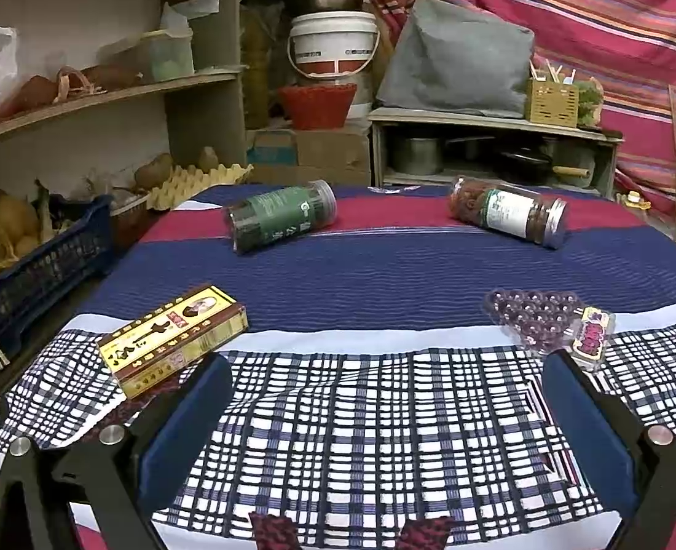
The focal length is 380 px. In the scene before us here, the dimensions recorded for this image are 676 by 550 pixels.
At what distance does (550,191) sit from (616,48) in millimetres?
1131

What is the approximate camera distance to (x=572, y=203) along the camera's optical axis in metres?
0.47

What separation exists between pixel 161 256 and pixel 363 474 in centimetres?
35.5

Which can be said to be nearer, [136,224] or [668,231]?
[136,224]

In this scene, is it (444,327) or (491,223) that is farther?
(491,223)

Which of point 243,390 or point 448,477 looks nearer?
point 448,477

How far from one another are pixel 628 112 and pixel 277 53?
1.39 m

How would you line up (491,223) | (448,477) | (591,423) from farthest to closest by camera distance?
(491,223) → (448,477) → (591,423)

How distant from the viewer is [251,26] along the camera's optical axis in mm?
960

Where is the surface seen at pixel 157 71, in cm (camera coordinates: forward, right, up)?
(68.0, -41.2, 43.0)

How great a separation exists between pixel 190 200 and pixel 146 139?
0.56 m

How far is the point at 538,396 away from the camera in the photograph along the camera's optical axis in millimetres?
215

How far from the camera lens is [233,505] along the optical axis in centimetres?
17.3

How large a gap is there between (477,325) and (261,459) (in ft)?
0.63

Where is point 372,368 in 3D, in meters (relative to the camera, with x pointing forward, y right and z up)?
(0.258, 0.023, -0.065)

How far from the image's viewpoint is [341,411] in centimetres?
22.7

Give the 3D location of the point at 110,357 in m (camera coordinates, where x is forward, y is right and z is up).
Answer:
(0.243, -0.171, -0.063)

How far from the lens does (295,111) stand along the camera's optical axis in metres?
1.00

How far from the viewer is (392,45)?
1176 millimetres

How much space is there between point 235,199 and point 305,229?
156mm

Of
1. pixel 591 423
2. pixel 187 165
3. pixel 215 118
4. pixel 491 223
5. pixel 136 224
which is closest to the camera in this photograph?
pixel 591 423

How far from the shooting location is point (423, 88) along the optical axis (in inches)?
42.44

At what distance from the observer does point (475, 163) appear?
3.889 ft
